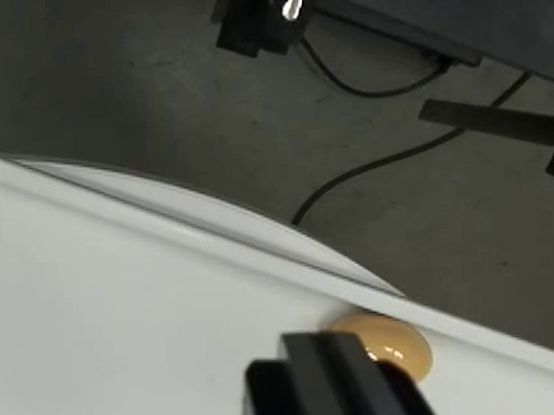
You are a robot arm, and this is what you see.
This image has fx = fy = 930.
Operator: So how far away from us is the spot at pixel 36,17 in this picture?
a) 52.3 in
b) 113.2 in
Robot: a
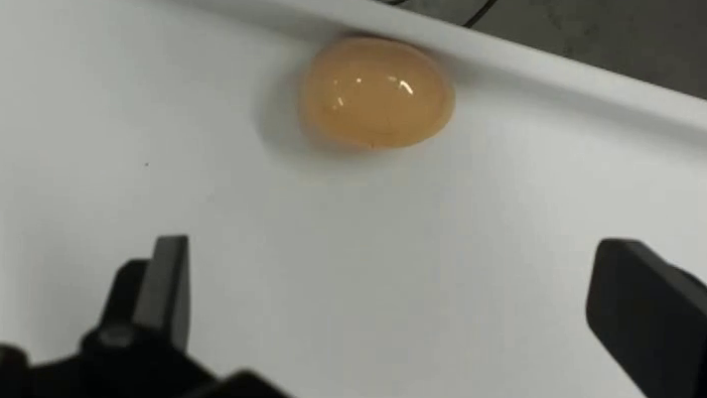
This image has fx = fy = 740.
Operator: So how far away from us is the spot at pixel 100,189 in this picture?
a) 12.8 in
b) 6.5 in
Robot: a
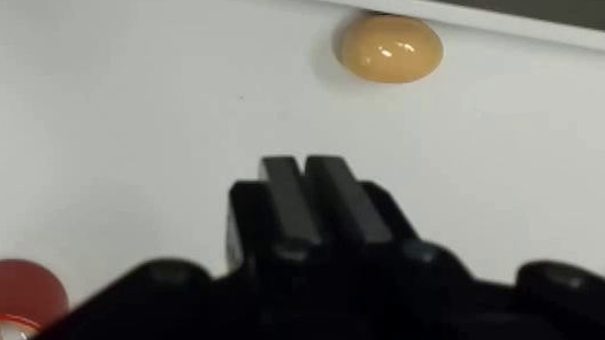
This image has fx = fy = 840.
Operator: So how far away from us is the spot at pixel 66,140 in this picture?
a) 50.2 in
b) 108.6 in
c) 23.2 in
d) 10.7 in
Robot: c
